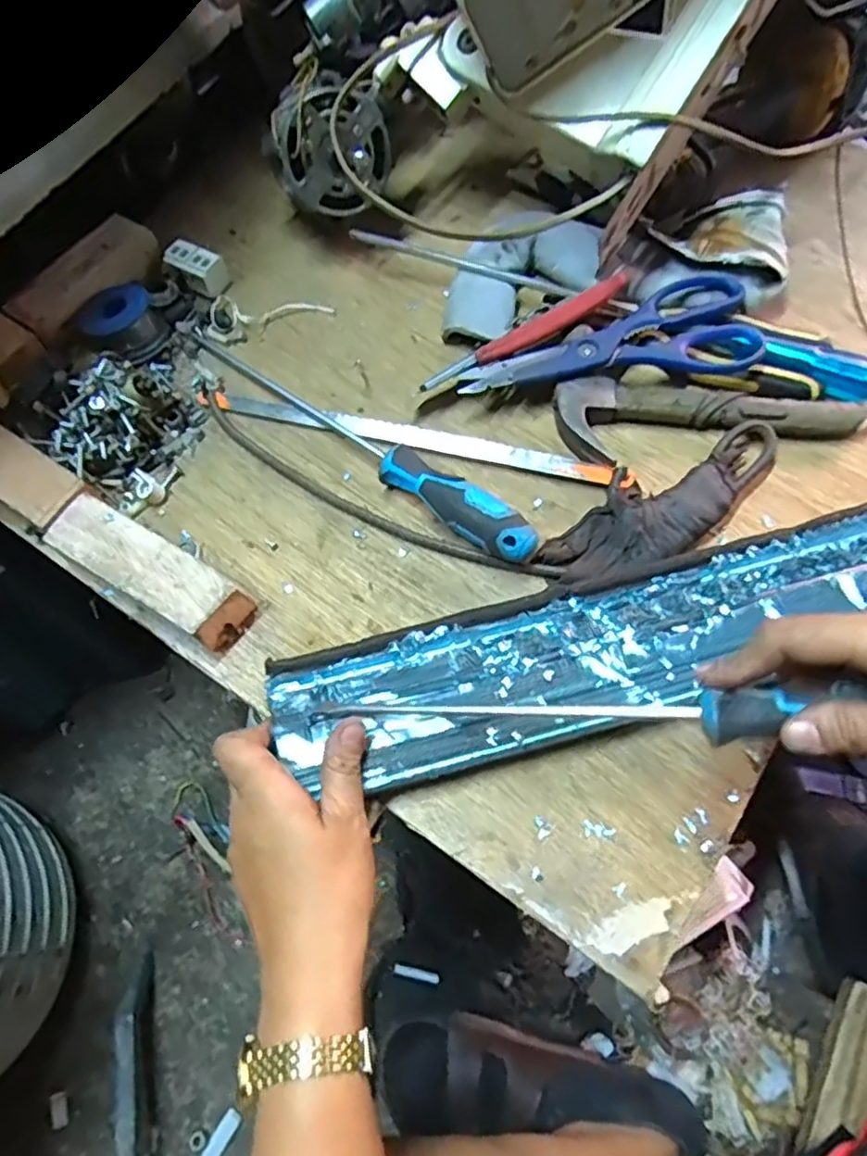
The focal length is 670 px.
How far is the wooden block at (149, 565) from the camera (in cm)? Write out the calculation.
Edge pixels: (61, 511), (244, 631)
Real size across the line of sight ≈ 13.4 cm
Apparent size = √((244 - 61)² + (631 - 511)²) = 219 px
Depth = focal length × real size / apparent size = 670 × 13.4 / 219 = 41.0 cm
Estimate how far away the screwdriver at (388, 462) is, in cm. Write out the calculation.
Edge pixels: (184, 334), (538, 536)
Real size across the line of sight ≈ 27.3 cm
Apparent size = √((538 - 184)² + (536 - 334)²) = 408 px
Depth = focal length × real size / apparent size = 670 × 27.3 / 408 = 44.8 cm
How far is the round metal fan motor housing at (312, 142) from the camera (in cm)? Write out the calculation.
Edge pixels: (327, 70), (328, 219)
Real size across the line of sight ≈ 10.7 cm
Apparent size = √((328 - 327)² + (219 - 70)²) = 149 px
Depth = focal length × real size / apparent size = 670 × 10.7 / 149 = 48.1 cm
